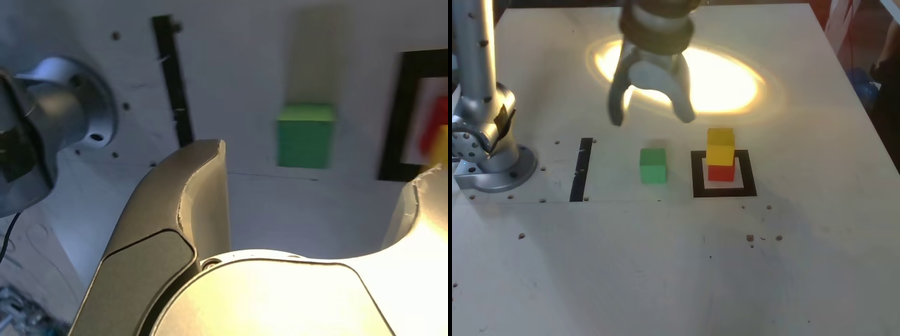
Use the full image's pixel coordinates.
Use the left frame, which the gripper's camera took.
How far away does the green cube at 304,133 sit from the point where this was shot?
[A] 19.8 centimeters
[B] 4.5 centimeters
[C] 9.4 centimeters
A
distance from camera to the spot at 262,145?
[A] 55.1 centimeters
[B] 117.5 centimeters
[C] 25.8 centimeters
C
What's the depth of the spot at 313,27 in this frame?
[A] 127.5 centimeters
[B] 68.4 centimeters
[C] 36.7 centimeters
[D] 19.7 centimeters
D
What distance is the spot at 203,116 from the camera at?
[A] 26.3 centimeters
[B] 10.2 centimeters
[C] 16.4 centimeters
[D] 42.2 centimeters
A
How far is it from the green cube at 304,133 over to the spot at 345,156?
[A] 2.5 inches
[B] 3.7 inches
A
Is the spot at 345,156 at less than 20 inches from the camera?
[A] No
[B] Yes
B
